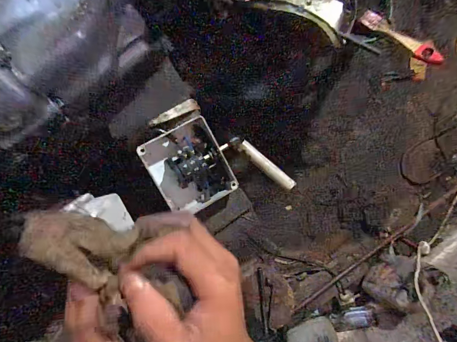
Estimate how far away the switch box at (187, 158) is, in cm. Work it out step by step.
Edges: (167, 130), (209, 205)
Physical size across the view ~ 13.5 cm
Apparent size = sqrt((209 - 167)**2 + (205 - 130)**2) = 86 px
Focal length ~ 310 px
Depth = focal length * physical size / apparent size = 310 * 13.5 / 86 = 48.7 cm
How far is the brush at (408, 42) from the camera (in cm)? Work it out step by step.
Edges: (360, 16), (443, 61)
Physical size across the view ~ 13.0 cm
Apparent size = sqrt((443 - 360)**2 + (61 - 16)**2) = 94 px
Depth = focal length * physical size / apparent size = 310 * 13.0 / 94 = 42.9 cm
